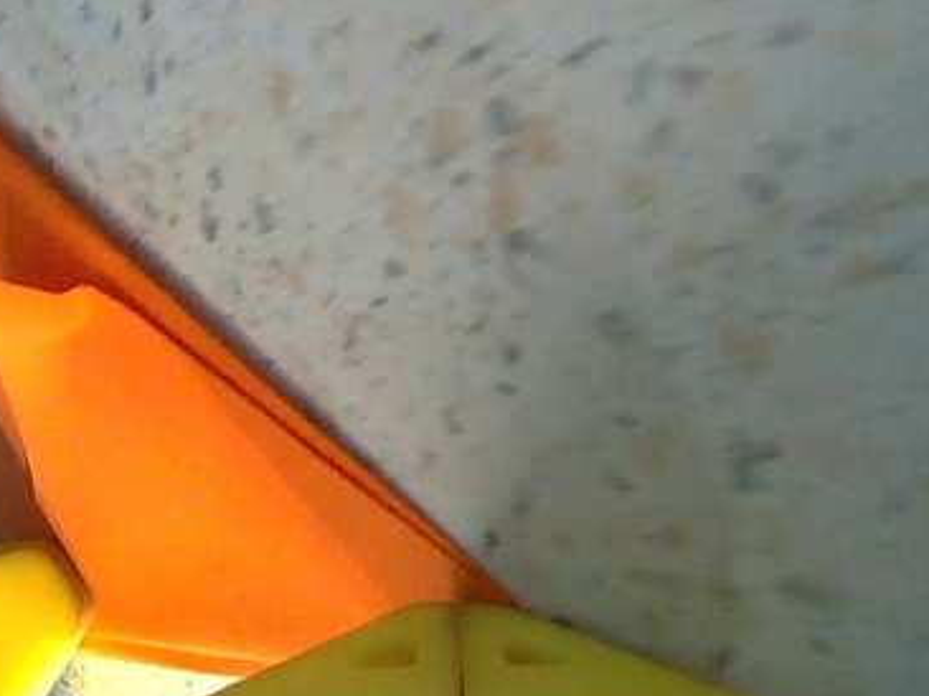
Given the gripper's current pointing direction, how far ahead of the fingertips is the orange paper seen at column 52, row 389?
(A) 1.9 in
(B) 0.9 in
A
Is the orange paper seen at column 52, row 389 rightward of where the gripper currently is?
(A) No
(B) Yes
A
